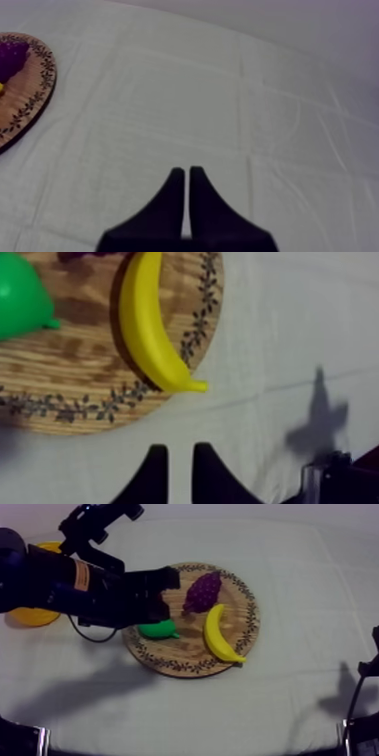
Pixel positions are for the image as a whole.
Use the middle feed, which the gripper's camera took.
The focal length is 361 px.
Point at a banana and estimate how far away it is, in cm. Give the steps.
Position in the image: (146, 325)
Endpoints: (131, 261), (175, 393)
Span in pixels = √((175 − 131)² + (393 − 261)²) = 139 px
Actual span ≈ 13.5 cm
Distance from the camera = focal length × actual span / span in pixels = 361 × 13.5 / 139 = 35.1 cm
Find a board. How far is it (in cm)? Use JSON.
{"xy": [49, 394], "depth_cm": 30.7}
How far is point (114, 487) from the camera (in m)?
0.34
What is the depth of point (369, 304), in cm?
62.9
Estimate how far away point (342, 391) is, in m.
0.55
